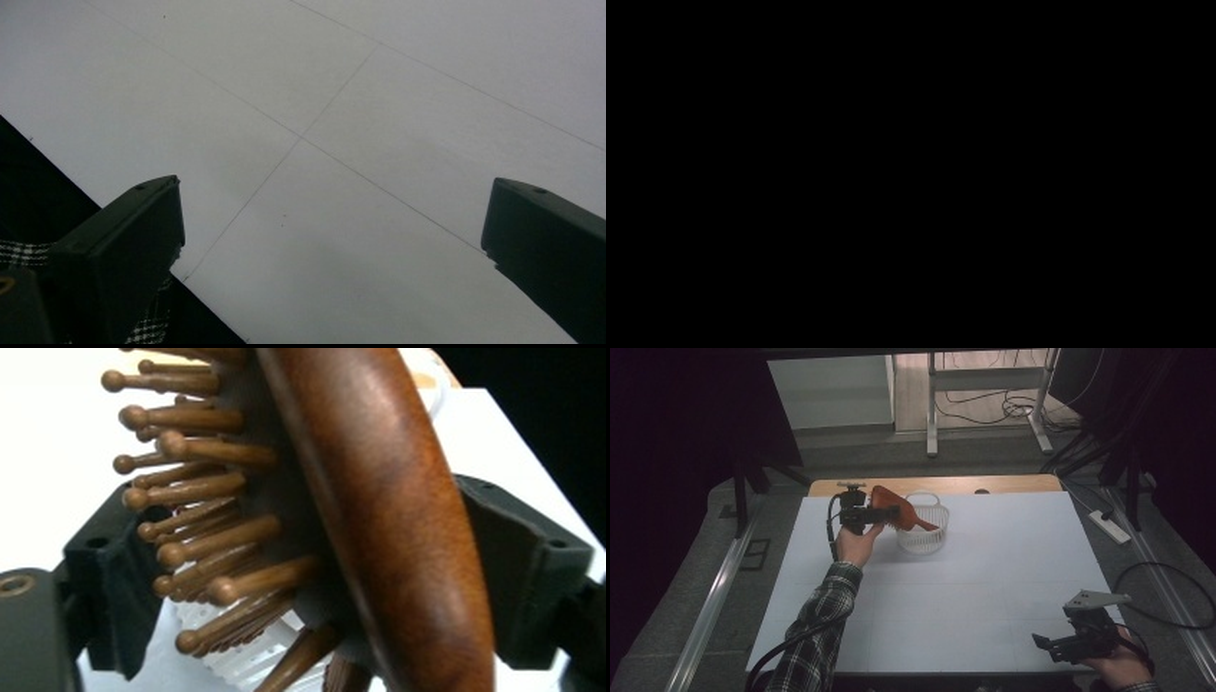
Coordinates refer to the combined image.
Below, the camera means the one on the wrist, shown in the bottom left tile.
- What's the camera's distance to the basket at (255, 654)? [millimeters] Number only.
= 165
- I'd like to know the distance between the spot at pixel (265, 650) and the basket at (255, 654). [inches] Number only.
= 0.3
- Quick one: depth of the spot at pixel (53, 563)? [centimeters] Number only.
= 18.9
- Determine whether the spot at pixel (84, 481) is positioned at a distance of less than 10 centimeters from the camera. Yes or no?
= No.
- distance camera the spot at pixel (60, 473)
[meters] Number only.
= 0.215
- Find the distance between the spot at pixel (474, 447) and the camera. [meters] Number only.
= 0.475
